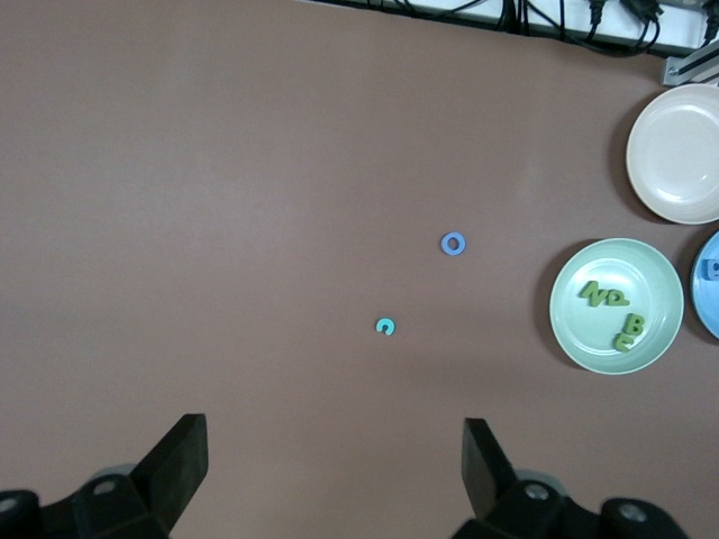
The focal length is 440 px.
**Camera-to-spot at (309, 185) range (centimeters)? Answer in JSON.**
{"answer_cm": 62.3}

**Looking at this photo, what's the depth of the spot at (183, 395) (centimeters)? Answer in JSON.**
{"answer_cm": 63.1}

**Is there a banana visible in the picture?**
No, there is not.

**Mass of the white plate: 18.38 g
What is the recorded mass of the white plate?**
The recorded mass of the white plate is 18.38 g.

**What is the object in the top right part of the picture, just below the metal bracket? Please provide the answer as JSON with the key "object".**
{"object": "white plate"}

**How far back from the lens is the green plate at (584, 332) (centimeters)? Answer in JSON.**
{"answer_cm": 64.4}

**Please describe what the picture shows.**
The picture shows a brownish surface with two small blue letter-shaped pieces near the centre, white, green and blue plates on the right, black cables at the top, and dark gripper parts at the bottom.

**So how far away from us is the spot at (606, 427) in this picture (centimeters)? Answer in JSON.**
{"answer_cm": 65.8}

